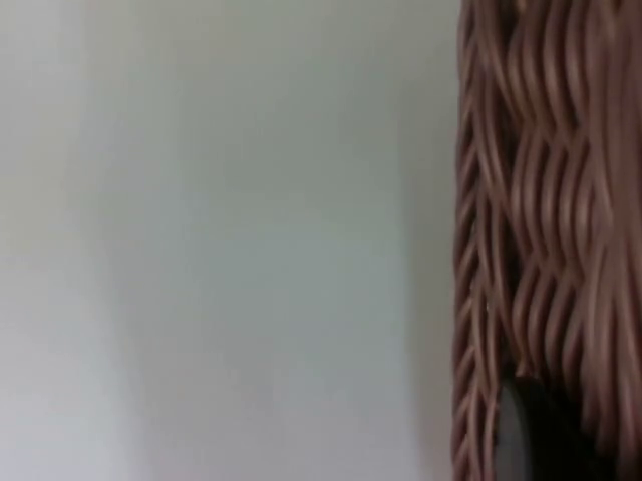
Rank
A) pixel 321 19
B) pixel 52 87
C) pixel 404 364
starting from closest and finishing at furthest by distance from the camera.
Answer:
pixel 52 87, pixel 321 19, pixel 404 364

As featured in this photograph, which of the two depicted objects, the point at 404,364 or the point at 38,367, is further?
the point at 404,364

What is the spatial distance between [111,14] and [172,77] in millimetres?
23

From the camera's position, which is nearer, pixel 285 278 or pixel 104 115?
pixel 104 115

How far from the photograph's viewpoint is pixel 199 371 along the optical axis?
0.209 m

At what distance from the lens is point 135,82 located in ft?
0.601

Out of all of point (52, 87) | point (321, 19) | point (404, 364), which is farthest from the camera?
point (404, 364)

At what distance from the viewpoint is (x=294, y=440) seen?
0.744ft

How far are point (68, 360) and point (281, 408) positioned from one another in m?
0.074

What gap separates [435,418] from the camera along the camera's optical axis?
0.247 meters

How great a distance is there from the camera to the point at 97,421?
0.200 m

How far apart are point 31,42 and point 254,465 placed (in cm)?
15.4

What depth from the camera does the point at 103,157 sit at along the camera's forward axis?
0.184 m

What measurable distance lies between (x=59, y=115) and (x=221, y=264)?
0.215 feet

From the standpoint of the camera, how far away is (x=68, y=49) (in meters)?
0.175

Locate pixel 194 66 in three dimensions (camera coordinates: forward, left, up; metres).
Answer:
(0.188, 0.040, 0.056)

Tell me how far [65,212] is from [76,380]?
53 millimetres

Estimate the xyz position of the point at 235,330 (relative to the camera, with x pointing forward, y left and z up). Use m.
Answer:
(0.210, 0.031, -0.027)

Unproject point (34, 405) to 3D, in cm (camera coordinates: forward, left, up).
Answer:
(19.2, 9.0, -4.8)

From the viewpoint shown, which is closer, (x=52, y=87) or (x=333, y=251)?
(x=52, y=87)

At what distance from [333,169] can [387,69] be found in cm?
3.9

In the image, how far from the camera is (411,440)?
0.245 meters

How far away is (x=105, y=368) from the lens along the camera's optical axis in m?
0.198
